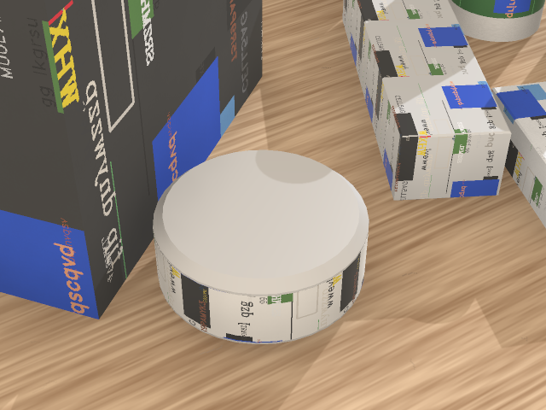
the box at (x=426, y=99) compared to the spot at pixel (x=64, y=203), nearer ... spot at pixel (x=64, y=203)
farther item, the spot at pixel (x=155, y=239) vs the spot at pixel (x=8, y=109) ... spot at pixel (x=155, y=239)
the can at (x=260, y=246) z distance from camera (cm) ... 34.6
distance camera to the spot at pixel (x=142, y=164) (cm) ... 37.1
